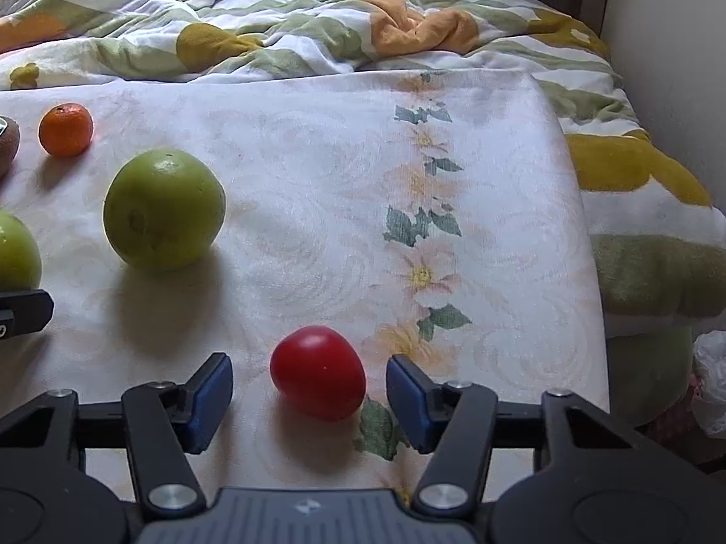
To grasp the red tomato-like fruit seen at [316, 366], what opening width is needed? Tell me briefly. About 2.9 centimeters across.
distance camera the red tomato-like fruit seen at [316, 366]
Tell me briefly. The red tomato-like fruit seen at [316, 366] sits about 14.8 centimeters away.
So how far away from us is the pale patterned cloth seen at [408, 213] in this picture? Tell me briefly. Its depth is about 21.7 centimeters.
